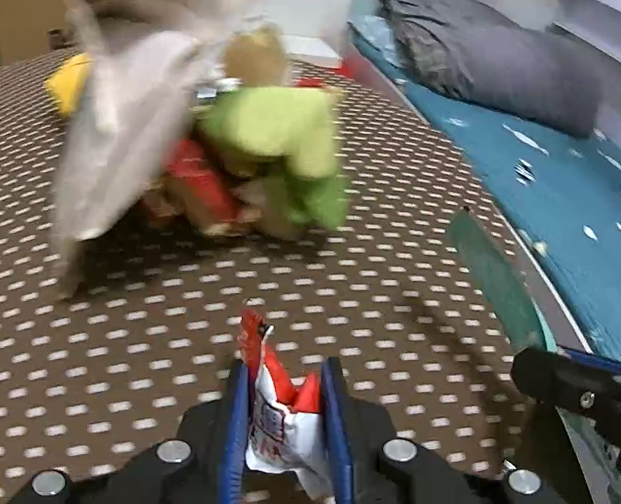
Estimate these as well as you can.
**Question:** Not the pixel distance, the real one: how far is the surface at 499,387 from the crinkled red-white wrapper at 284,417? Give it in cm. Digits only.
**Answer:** 11.5

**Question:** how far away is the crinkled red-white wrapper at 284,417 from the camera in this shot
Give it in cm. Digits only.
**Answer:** 9.9

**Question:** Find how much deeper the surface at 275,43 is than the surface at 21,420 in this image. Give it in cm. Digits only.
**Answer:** 9.5

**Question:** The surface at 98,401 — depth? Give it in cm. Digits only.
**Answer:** 12.9

